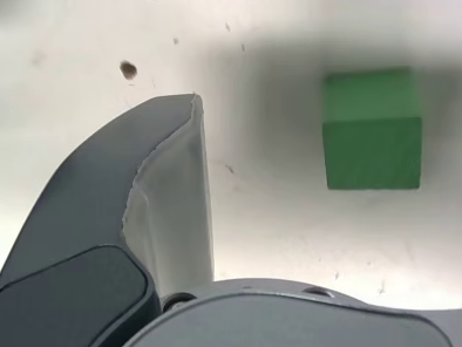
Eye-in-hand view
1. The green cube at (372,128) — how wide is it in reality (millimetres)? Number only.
37
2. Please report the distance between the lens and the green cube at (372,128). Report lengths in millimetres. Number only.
180
